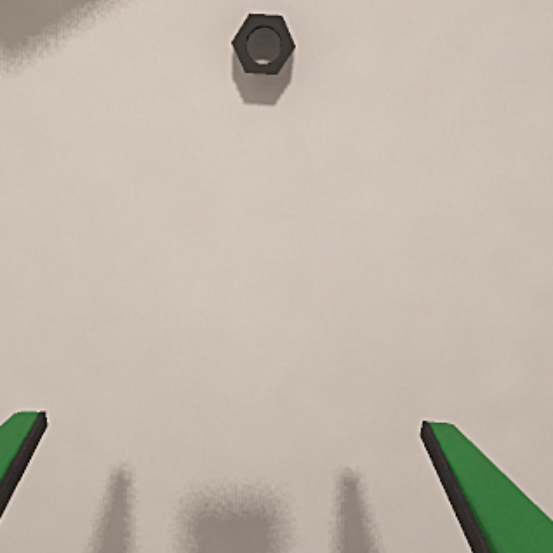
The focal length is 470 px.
**Say the depth of the nut seen at (244, 33). Roughly is fine.**
126 mm

**Estimate the distance between the camera and the point at (381, 240). Roughly is fine.**
162 mm

**How far does the point at (475, 399) lie from the point of view of this shot? Roughly is fine.**
188 mm

**The point at (491, 414) and the point at (508, 197): which is further from the camera?**
the point at (491, 414)

**Distance between the nut seen at (244, 33) and the point at (475, 399) please
Roughly is fine.**
152 mm

**I'd like to know the distance between the point at (491, 414) and the point at (395, 239). Roughly is fine.**
80 mm

**Say the depth of the point at (395, 239). Roughly is fine.**
162 mm

**the depth at the point at (505, 51)? Roughly is fine.**
137 mm

